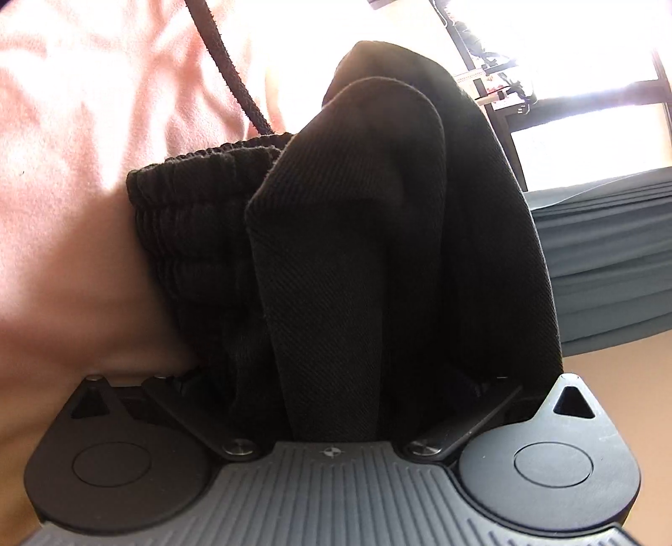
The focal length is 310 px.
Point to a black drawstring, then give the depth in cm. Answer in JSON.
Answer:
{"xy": [229, 67], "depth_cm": 13.8}

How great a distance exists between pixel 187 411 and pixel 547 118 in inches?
79.05

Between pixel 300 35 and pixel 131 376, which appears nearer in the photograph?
pixel 131 376

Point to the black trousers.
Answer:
[357, 235]

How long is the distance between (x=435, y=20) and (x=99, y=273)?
1.847 m

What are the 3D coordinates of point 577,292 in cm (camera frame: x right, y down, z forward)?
(152.8, 6.7, 153.4)

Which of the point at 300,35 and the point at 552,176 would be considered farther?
the point at 552,176

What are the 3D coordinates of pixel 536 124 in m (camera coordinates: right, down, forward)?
(1.161, -0.892, 1.355)

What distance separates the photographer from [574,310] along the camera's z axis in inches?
62.79

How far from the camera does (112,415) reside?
0.200 ft

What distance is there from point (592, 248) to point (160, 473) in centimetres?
202.4

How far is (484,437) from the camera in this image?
2.34 inches

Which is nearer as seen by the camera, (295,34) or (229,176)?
(229,176)

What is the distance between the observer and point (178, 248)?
0.312ft

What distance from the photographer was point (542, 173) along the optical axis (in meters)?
1.472

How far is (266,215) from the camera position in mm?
74

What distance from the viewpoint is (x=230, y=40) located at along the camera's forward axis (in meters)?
0.152

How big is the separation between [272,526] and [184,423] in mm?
39

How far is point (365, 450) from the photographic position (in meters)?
0.059
